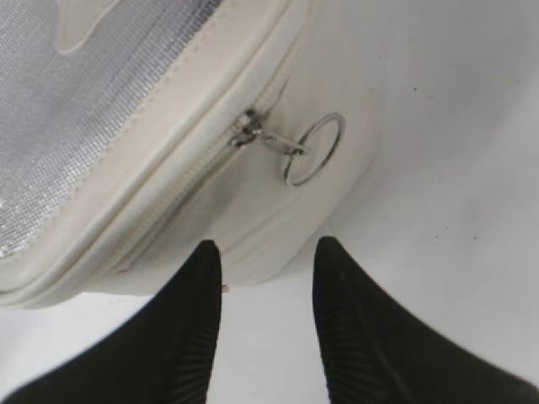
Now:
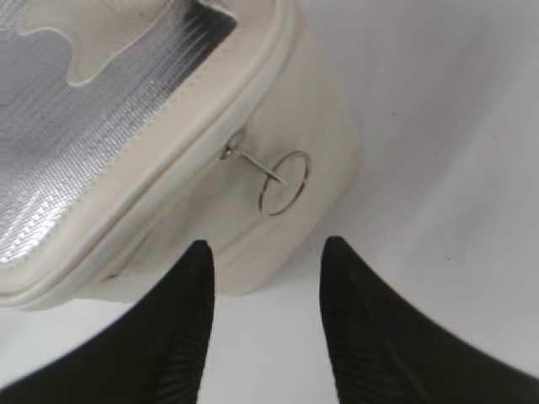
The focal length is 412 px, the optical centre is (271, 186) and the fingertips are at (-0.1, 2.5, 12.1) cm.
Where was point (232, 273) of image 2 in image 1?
[251, 263]
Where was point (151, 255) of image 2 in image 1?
[168, 248]
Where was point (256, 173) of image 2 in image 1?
[281, 151]
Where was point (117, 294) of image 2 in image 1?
[129, 288]
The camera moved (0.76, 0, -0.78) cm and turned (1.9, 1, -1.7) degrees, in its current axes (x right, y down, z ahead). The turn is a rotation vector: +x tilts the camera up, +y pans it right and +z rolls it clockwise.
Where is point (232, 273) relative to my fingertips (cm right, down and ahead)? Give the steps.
In image 1: (251, 263)
Lens distortion: small
Without the rotation = (251, 263) rotated by (-1.9, -1, 1.7) degrees = (241, 277)
Disparity in x = 241 - 232 = 9 px, too small to triangulate
Estimated depth ≈ 20.9 cm
Right of the camera = (x - centre x) · depth / focal length = (232 - 271) · 20.9 / 412 = -2.0 cm
Down from the camera = (y - centre y) · depth / focal length = (273 - 186) · 20.9 / 412 = 4.4 cm
Offset = (right, down, depth) - fingertips = (-2.0, 4.4, 20.9) - (-0.1, 2.5, 12.1) = (-1.9, 1.9, 8.8) cm
Is that point where the fingertips would close? no
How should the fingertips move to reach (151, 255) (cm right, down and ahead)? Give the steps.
In image 1: (168, 248)
Lens distortion: small
Without the rotation = (168, 248) rotated by (-1.9, -1, 1.7) degrees = (158, 259)
Disparity in x = 158 - 151 = 7 px, too small to triangulate
Estimated depth ≈ 14.8 cm
Right of the camera = (x - centre x) · depth / focal length = (151 - 271) · 14.8 / 412 = -4.3 cm
Down from the camera = (y - centre y) · depth / focal length = (255 - 186) · 14.8 / 412 = 2.5 cm
Offset = (right, down, depth) - fingertips = (-4.3, 2.5, 14.8) - (-0.1, 2.5, 12.1) = (-4.2, 0.0, 2.7) cm
Is that point where the fingertips would close? no
